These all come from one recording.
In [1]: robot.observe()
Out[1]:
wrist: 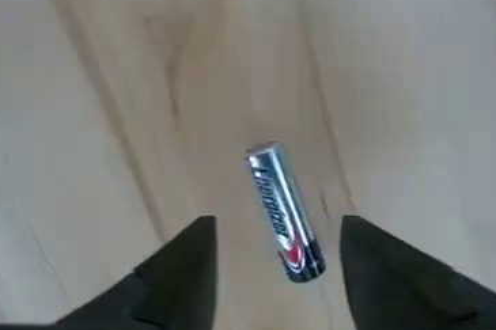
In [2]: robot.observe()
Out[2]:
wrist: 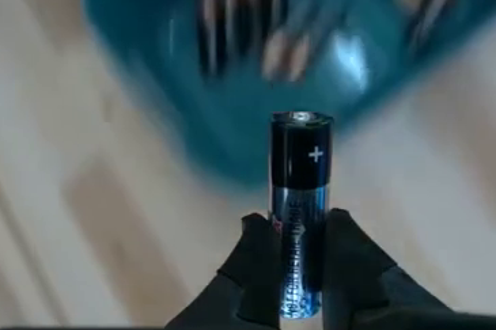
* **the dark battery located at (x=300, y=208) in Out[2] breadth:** 0.012 m.
